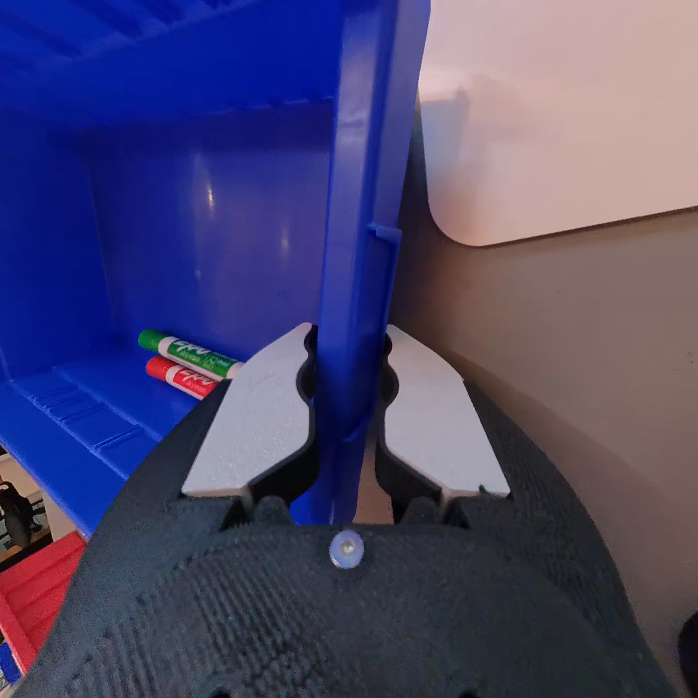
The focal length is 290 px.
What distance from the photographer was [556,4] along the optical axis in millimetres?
90

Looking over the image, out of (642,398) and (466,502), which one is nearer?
(466,502)

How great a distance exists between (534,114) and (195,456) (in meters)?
0.15

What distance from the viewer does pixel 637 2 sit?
0.08m

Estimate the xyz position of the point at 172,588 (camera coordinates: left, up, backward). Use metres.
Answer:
(0.027, -0.037, -0.045)

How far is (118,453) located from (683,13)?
28.8cm

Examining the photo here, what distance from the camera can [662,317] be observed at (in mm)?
97

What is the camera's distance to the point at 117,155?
20.3 centimetres

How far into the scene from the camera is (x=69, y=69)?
13.8cm

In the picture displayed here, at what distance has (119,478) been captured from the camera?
6.28 inches

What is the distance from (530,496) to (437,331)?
0.08m

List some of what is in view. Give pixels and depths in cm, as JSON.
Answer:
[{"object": "white whiteboard", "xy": [566, 113], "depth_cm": 9.5}, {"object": "green marker", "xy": [189, 353], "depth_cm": 19.6}, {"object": "red bin", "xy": [34, 589], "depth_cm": 40.9}, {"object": "red marker", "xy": [177, 377], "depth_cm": 19.9}]

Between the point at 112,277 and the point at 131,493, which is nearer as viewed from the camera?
the point at 131,493

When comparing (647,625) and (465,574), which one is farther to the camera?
(647,625)

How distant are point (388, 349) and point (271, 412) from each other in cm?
5.3

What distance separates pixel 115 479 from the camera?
15.8 centimetres

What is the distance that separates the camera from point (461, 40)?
10.3cm

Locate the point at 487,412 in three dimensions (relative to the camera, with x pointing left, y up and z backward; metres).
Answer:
(-0.039, -0.018, -0.083)
